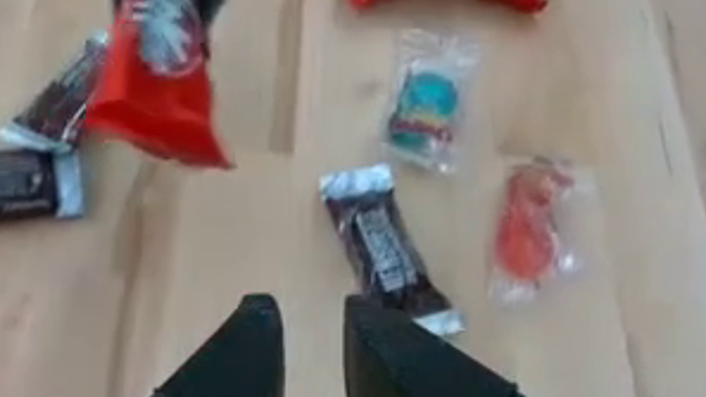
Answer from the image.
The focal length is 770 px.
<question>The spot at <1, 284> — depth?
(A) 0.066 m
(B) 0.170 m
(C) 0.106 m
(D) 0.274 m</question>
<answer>D</answer>
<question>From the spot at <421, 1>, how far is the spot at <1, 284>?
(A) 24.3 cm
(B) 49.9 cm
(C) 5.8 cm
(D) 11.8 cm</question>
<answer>A</answer>
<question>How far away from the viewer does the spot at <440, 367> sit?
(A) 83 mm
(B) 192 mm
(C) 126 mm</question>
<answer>A</answer>
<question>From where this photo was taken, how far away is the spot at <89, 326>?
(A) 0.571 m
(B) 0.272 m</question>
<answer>B</answer>
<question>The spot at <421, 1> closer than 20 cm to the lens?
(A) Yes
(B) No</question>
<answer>B</answer>
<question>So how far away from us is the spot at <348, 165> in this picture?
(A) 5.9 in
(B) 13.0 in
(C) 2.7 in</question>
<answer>B</answer>
